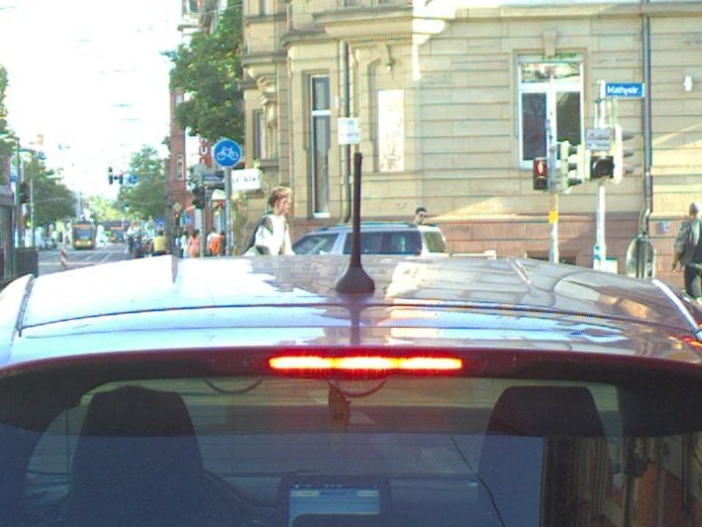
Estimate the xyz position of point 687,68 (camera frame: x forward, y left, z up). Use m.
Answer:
(62.44, -6.19, 3.55)

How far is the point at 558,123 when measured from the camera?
2699 inches

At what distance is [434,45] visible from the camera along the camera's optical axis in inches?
2476

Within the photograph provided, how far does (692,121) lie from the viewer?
6241 cm

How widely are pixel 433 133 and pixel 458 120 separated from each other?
0.57 m

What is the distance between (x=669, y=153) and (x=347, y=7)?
9714 millimetres

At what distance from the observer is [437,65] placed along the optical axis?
6288cm

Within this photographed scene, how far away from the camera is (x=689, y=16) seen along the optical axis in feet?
205

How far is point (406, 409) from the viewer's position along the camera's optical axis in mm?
4483

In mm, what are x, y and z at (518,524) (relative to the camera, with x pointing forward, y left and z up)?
(4204, -208, -322)

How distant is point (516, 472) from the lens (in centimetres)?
419

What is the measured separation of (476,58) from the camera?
6284 centimetres

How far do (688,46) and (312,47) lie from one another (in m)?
16.7

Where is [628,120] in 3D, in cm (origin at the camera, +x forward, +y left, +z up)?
(6269, -513, 262)

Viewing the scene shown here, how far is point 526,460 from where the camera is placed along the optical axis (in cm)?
428
